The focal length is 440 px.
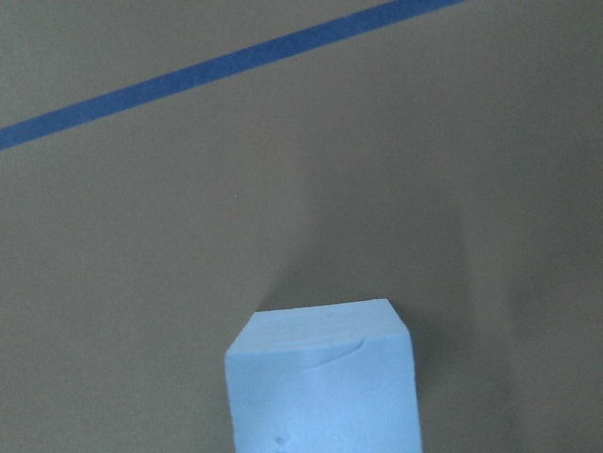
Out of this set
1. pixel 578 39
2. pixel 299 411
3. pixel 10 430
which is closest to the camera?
pixel 299 411

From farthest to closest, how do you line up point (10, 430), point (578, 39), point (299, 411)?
point (10, 430)
point (578, 39)
point (299, 411)

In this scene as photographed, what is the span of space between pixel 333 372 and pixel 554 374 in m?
0.119

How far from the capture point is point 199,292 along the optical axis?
0.205m

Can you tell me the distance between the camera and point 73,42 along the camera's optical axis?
20.4 centimetres

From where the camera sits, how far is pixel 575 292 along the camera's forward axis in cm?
19.6

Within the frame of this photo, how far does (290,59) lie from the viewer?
199mm

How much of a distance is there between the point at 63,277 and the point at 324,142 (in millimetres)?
139

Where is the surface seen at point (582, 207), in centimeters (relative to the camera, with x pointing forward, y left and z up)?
(19.5, -12.5, 0.9)

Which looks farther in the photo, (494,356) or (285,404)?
(494,356)

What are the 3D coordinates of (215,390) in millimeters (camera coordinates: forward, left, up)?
(207, 41, -76)

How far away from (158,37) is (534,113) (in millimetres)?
174

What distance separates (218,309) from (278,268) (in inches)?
1.35

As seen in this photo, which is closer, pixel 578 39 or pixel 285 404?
pixel 285 404

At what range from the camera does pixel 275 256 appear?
0.666ft

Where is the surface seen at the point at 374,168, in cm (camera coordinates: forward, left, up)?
(19.9, -3.3, 2.7)

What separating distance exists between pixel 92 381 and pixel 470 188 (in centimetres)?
19.9

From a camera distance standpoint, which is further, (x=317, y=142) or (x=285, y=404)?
(x=317, y=142)

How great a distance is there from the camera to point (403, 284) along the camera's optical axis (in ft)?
0.657

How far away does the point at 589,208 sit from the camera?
19.5cm

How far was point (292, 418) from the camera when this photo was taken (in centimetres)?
14.4

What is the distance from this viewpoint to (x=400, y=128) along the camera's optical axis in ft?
0.650

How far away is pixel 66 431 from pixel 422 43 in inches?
9.76
